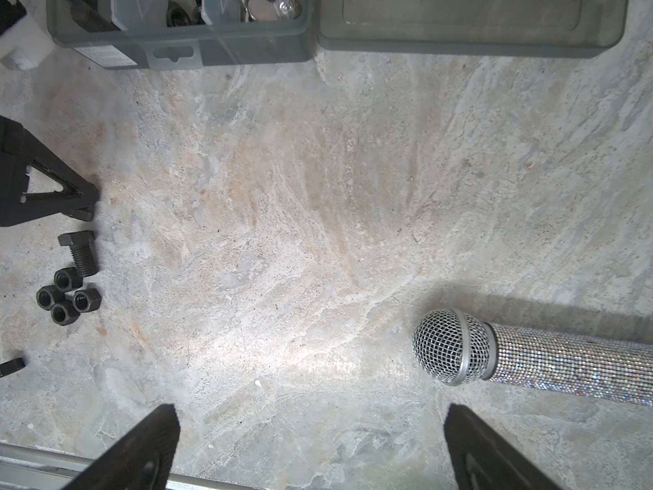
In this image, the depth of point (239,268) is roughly 24.7 cm.
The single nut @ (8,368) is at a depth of 25.9 cm.
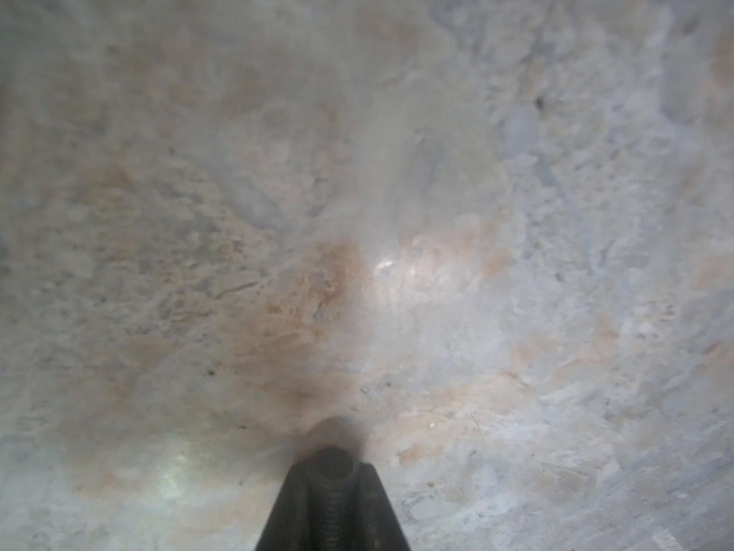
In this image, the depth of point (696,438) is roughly 13.4 cm.
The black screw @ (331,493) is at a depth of 8.4 cm.
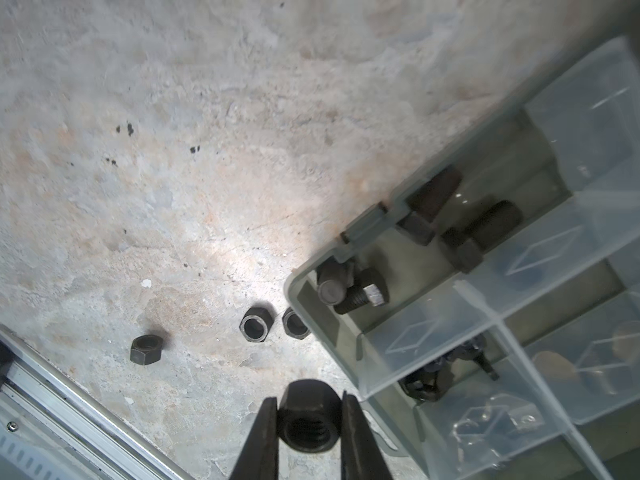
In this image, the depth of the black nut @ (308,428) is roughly 8.8 cm.
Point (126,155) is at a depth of 18.8 cm.
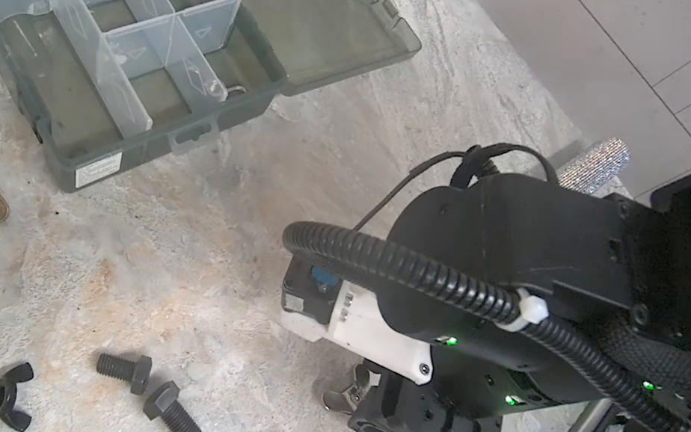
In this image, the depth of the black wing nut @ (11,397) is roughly 25.3 cm.
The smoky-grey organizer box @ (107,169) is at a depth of 33.4 cm.
